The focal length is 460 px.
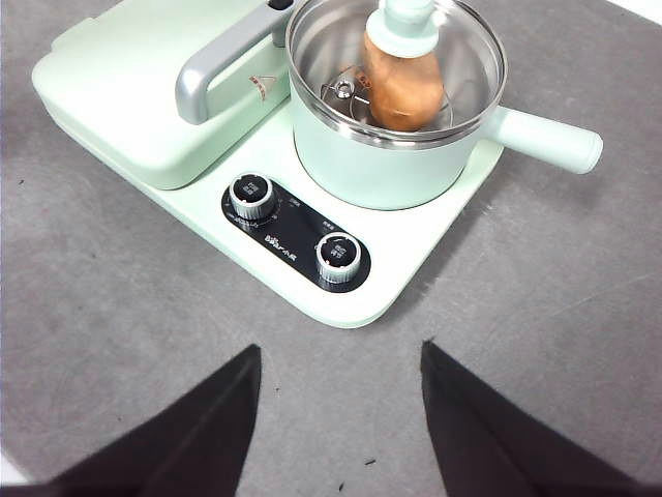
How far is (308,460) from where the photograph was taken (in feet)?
1.13

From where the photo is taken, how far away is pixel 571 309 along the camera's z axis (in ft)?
1.34

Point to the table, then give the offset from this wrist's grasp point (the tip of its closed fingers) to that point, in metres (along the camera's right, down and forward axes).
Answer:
[125, 342], offset (-0.172, 0.047, 0.253)

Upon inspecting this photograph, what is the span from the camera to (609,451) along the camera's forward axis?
35.8cm

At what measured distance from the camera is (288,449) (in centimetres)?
34.7

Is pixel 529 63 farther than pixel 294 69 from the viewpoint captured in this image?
Yes

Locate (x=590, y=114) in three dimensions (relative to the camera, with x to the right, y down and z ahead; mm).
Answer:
(275, -145, 514)

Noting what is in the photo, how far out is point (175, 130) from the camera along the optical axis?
1.178 ft

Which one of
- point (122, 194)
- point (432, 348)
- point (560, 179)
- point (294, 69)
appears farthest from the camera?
point (560, 179)

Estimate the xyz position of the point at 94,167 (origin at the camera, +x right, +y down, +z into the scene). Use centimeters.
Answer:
(-23.4, -7.6, 44.9)

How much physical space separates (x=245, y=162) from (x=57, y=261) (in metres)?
0.18

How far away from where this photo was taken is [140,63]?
0.39m

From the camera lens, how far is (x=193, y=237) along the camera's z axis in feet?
1.38

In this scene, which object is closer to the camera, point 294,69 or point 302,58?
point 294,69

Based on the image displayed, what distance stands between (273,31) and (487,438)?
0.37m

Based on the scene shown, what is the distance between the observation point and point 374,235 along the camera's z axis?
369 mm

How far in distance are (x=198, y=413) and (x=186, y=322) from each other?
0.32m

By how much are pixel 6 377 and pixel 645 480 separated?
49.3 cm
